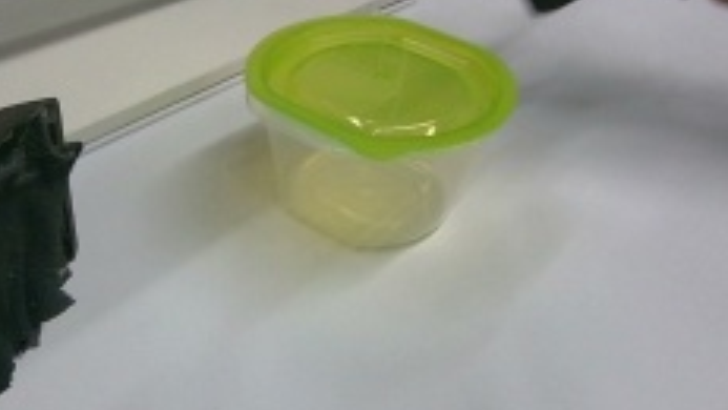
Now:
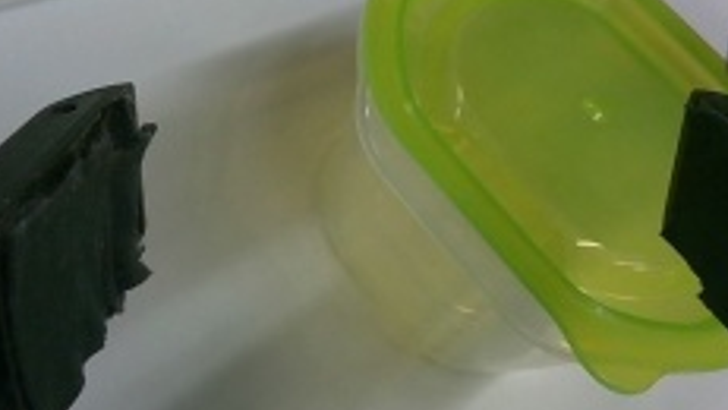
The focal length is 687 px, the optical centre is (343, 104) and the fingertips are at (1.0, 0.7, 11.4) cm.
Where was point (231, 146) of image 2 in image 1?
[214, 189]
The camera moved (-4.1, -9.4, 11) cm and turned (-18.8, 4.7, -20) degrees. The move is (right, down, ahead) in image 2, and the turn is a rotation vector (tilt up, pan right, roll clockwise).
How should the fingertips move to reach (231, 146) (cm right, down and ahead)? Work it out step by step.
Same point in image 1: (214, 189)
Lens distortion: small
Without the rotation = (214, 189) rotated by (18.8, -4.7, 20) degrees = (169, -97)
Disparity in y = -97 - 146 = -243 px
Pixels from centre = -97 - 104 = -201 px
Depth = (focal length * move down - pixels from centre * move ahead) / disparity = (687 * (-9.4) - (-201) * 11) / (-243) = (-6457.8 - (-2211)) / (-243) = -4246.8 / (-243) = 17.5 cm
Right of the camera = (x - centre x) * depth / focal length = (231 - 343) * 17.5 / 687 = -2.9 cm
Down from the camera = (y - centre y) * depth / focal length = (146 - 104) * 17.5 / 687 = 1.1 cm
Offset = (right, down, depth) - fingertips = (-2.9, 1.1, 17.5) - (1.0, 0.7, 11.4) = (-3.9, 0.4, 6.1) cm
Would closing now pinch that exact spot? no
